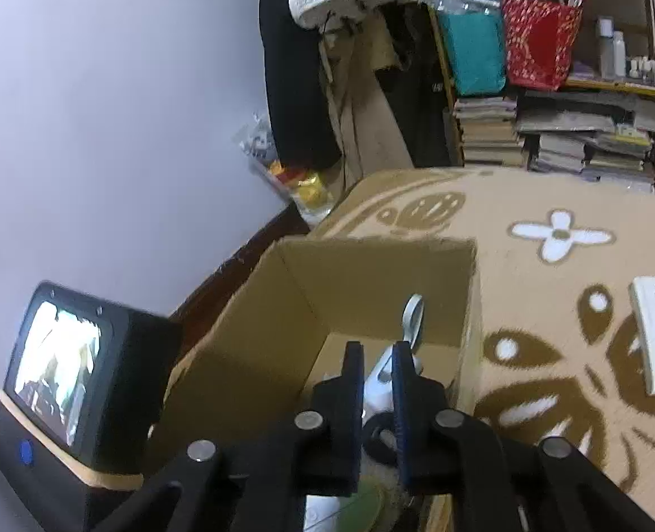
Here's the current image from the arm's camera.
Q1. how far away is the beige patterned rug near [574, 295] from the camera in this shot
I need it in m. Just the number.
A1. 0.237

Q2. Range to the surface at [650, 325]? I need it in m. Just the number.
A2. 0.172

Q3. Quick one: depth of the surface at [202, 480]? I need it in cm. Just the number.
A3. 6.0

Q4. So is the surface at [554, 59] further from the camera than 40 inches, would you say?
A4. No.

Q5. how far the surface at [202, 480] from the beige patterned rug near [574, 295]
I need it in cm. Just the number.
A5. 29.3

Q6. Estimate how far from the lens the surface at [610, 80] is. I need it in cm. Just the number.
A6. 60.4

